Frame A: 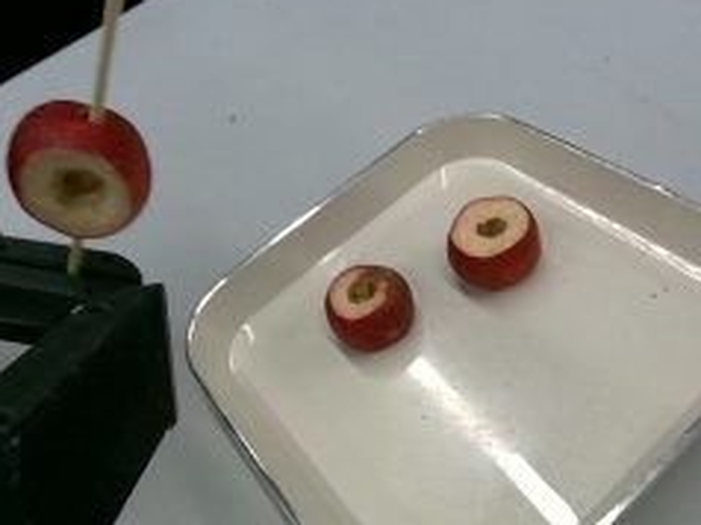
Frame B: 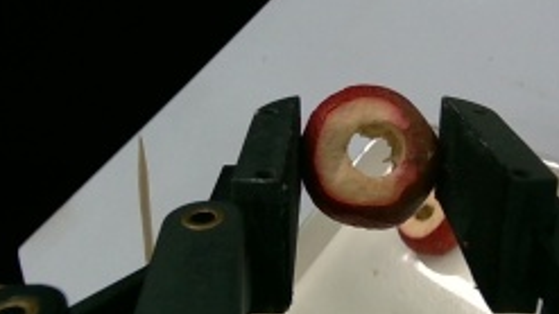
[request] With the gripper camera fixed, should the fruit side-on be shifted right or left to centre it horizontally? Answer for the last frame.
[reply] left
